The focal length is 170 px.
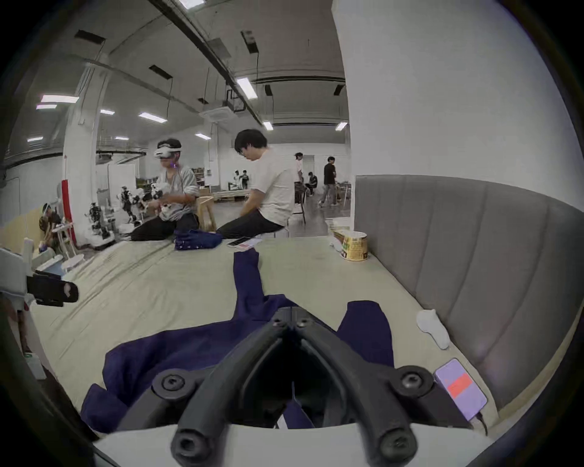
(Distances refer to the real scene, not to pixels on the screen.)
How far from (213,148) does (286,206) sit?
8.907m

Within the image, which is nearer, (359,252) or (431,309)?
(431,309)

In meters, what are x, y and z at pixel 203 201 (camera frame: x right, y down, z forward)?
(-0.833, -0.308, 1.468)

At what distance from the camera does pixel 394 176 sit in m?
0.561

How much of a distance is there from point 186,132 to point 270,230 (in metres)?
9.976

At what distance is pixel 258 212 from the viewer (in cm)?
118.8

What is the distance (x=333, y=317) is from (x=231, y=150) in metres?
9.376

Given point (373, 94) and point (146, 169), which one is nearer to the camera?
point (373, 94)

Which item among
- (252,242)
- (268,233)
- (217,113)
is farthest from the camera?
(217,113)

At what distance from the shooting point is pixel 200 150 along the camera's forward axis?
7773 mm

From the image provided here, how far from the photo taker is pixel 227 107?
4.234 meters

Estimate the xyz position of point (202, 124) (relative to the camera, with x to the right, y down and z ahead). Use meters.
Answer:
(-4.825, -5.864, 7.282)

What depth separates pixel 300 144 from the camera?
793.4cm

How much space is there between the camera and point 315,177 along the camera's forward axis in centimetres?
834.7

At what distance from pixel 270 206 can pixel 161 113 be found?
8.560 m

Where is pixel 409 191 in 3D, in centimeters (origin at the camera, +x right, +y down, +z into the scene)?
(38.1, -13.9, 46.9)

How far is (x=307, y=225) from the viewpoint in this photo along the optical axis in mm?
3386

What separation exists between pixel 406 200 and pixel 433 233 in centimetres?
16.4

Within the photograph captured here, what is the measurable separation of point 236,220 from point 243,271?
635 millimetres

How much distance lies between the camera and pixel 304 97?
22.157ft

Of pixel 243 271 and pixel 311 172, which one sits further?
pixel 311 172

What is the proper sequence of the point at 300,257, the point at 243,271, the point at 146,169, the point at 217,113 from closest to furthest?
the point at 243,271 → the point at 300,257 → the point at 217,113 → the point at 146,169

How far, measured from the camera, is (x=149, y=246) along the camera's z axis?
0.943 m
